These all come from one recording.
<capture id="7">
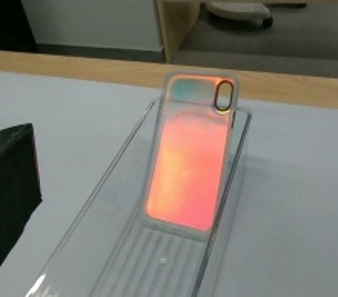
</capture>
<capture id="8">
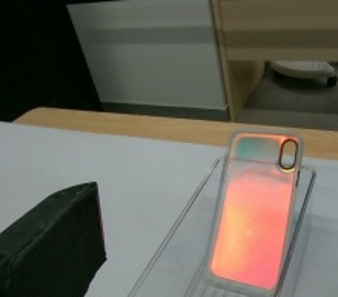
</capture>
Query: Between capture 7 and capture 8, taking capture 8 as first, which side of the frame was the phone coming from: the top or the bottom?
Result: The bottom
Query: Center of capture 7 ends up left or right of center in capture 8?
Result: Right
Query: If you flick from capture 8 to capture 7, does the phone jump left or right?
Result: Left
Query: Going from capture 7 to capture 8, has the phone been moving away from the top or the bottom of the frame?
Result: The top
